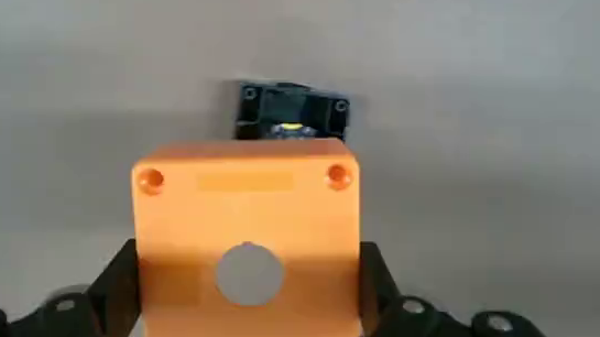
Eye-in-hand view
how far away is the smooth orange button box seen at (254, 209) from the camera in this shot
[inches] Digits only.
5.2
Gripper-to-smooth orange button box seen at (254, 209) alignment offset, please. [inches]
right by 0.1 / up by 1.0
